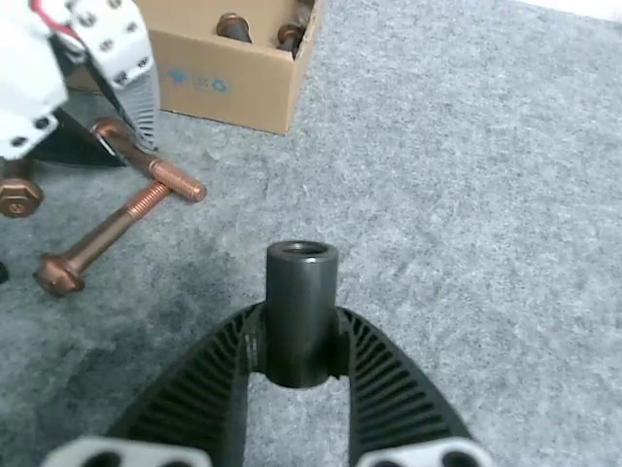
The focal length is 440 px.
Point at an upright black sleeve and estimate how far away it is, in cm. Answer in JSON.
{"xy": [301, 292], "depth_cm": 11.1}
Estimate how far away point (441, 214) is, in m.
0.235
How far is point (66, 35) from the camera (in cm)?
14.4
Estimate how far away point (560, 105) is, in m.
0.305
